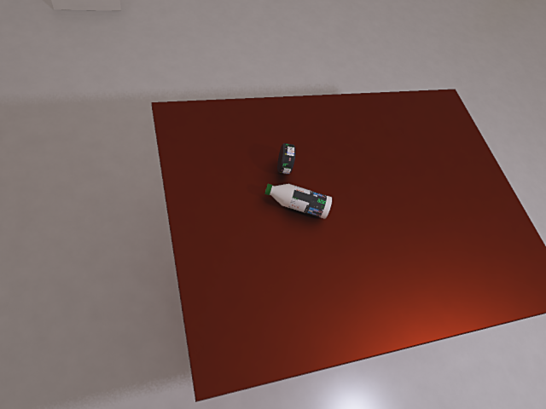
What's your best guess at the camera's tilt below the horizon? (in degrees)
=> 58
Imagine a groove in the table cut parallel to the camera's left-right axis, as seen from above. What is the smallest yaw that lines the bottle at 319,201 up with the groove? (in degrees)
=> 13
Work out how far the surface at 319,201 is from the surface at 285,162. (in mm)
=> 144
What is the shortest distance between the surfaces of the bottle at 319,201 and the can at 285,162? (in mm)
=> 40
